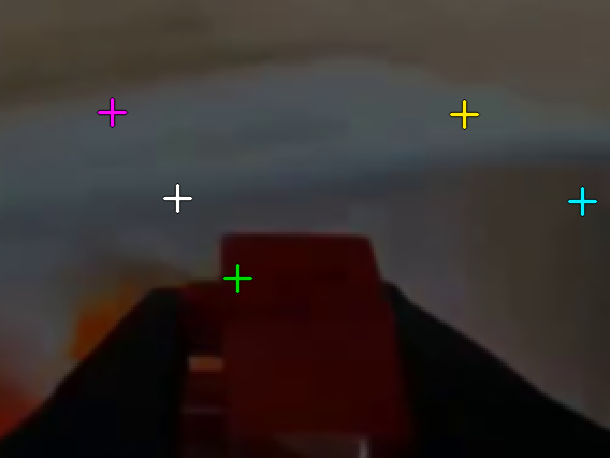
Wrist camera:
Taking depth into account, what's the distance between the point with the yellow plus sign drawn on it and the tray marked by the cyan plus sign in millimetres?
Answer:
approx. 33 mm
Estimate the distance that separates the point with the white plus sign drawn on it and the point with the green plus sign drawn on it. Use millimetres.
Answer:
approx. 62 mm
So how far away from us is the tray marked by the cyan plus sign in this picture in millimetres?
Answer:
approx. 169 mm
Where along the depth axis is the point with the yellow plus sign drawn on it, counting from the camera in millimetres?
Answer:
approx. 157 mm
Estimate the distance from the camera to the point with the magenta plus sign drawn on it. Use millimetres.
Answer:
approx. 144 mm
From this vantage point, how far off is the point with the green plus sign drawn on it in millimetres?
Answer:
approx. 95 mm
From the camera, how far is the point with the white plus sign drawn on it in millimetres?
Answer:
approx. 154 mm
